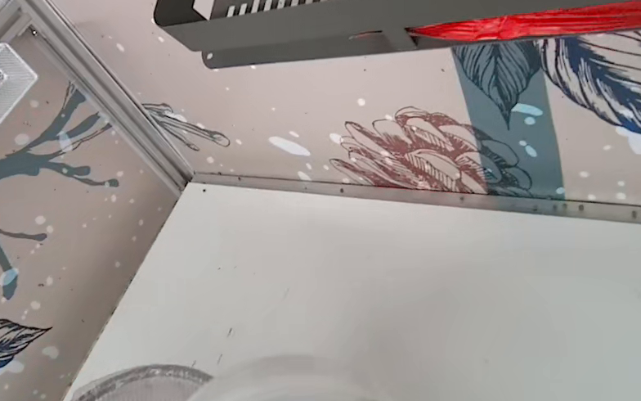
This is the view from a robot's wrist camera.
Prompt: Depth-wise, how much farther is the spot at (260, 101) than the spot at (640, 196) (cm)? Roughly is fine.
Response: 15 centimetres

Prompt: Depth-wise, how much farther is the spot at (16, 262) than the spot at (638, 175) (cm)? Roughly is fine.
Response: 19 centimetres

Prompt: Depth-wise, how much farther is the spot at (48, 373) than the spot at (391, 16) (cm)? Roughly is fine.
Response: 49 centimetres

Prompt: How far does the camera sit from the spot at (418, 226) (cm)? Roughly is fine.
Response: 68 centimetres

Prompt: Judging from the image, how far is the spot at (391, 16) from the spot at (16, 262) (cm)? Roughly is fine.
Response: 68 centimetres

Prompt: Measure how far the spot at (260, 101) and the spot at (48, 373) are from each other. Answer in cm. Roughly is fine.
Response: 51 centimetres

